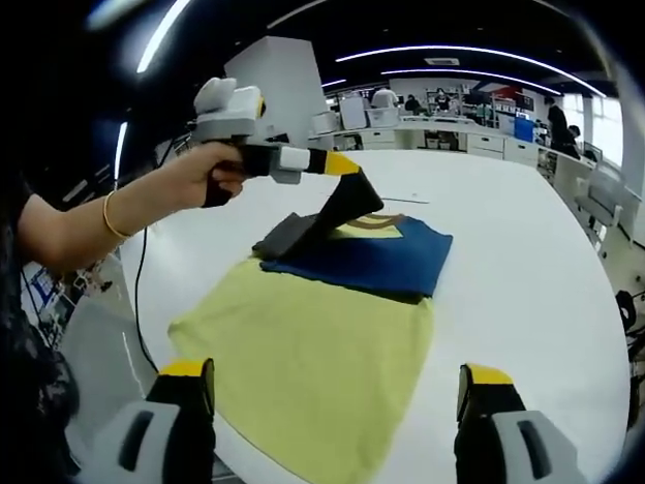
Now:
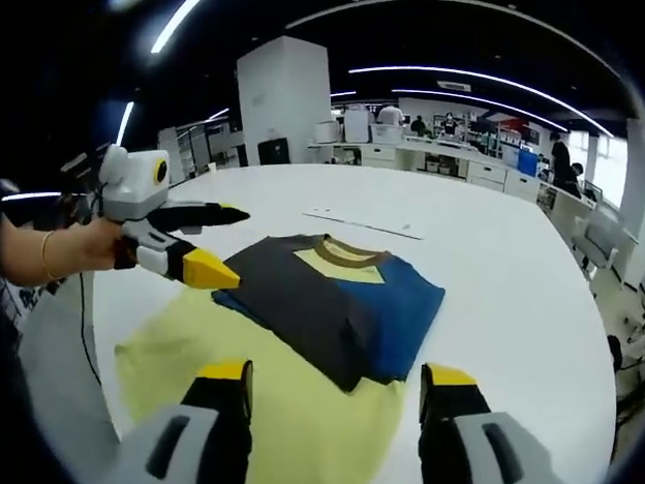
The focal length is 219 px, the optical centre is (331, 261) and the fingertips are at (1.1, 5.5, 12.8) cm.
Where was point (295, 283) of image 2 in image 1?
[332, 244]
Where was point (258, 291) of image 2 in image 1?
[301, 255]
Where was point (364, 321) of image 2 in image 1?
[391, 263]
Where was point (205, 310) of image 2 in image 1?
[255, 279]
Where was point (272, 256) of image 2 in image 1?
[305, 228]
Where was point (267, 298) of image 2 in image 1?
[310, 259]
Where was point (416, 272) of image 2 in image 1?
[427, 226]
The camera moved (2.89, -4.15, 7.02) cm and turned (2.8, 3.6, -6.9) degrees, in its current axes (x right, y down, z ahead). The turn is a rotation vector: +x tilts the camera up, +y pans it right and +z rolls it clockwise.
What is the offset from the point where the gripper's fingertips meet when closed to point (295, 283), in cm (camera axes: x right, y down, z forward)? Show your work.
Same point in image 1: (332, 244)
Lens distortion: small
Corrected for the turn = (332, 244) rotated by (-2.8, -3.6, 6.9) degrees = (320, 254)
Disparity in y = 254 - 283 = -29 px
Pixels from centre = 254 - 261 = -7 px
Depth = (focal length × move down - pixels from centre × move ahead) / disparity = (219 × (-4.15) - (-7) × 7.02) / (-29) = (-908.85 - (-49.14)) / (-29) = -859.71 / (-29) = 29.6 cm
Right of the camera ≈ -5.0 cm
Down from the camera ≈ 3.1 cm
From the fingertips = (right, down, depth) - fingertips = (-5.0, 3.1, 29.6) - (1.1, 5.5, 12.8) = (-6.1, -2.4, 16.8) cm
Between the fingers? no
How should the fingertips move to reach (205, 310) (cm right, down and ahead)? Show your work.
Same point in image 1: (255, 279)
Lens distortion: too large to triangulate
Depth by eye ≈ 27.3 cm
Right of the camera ≈ -18.4 cm
Down from the camera ≈ 7.1 cm
From the fingertips = (right, down, depth) - fingertips = (-18.4, 7.1, 27.3) - (1.1, 5.5, 12.8) = (-19.5, 1.6, 14.5) cm
Between the fingers? no
